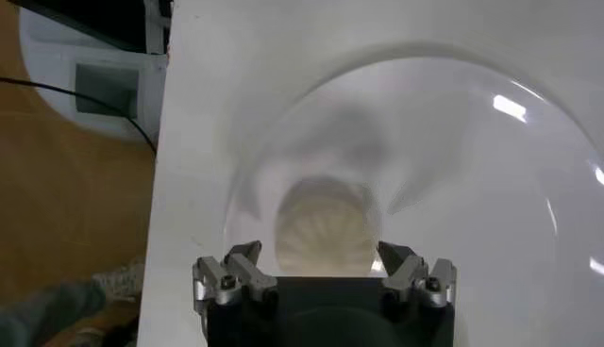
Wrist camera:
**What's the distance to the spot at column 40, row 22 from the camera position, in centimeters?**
Around 77.2 centimeters.

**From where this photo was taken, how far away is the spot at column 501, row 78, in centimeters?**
Around 24.2 centimeters.

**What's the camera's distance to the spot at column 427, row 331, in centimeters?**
Around 13.3 centimeters.

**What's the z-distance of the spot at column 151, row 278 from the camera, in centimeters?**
Around 27.3 centimeters.

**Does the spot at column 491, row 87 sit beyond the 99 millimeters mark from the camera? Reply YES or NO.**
YES.

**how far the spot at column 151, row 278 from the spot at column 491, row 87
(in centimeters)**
Around 33.0 centimeters.

